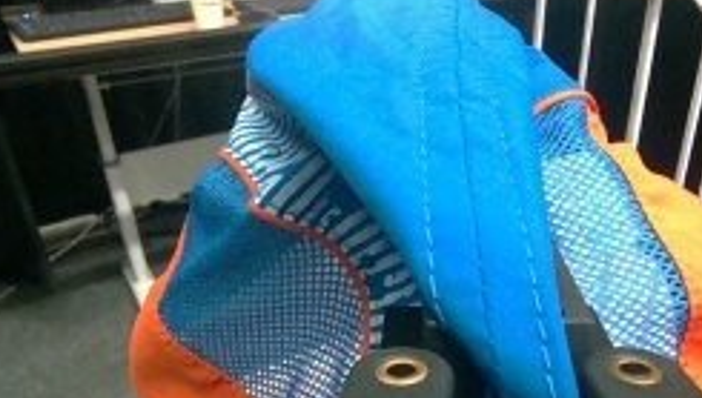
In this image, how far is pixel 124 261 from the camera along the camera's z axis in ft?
5.914

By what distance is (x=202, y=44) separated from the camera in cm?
107.5

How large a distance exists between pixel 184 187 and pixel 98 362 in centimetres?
49.0

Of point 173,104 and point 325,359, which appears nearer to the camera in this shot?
point 325,359

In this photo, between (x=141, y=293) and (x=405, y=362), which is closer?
(x=405, y=362)

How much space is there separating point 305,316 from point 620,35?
1.604m

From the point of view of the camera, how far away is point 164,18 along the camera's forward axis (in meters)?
1.354

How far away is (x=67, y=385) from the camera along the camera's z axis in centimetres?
144.6

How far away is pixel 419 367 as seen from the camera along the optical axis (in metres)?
0.073

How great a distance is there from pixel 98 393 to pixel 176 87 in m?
0.871

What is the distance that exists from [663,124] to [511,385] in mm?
1519

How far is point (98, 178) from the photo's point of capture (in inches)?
81.15

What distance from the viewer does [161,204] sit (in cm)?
215.7

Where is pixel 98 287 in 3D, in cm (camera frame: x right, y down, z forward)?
(-68.7, 24.9, 178.7)

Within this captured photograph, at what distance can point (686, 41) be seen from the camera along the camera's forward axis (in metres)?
1.300

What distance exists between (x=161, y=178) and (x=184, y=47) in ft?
2.278

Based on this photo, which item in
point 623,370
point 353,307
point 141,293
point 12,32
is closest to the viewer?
point 623,370

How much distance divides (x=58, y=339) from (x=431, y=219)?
5.622 feet

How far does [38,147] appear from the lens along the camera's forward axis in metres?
1.962

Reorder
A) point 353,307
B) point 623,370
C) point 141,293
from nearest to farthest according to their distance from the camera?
point 623,370, point 353,307, point 141,293

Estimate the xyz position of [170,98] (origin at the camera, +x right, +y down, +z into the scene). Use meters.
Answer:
(-0.508, -0.282, 1.881)

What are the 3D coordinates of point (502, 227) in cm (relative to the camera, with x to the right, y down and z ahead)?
(2.1, 0.4, 8.3)

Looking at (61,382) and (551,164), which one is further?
(61,382)
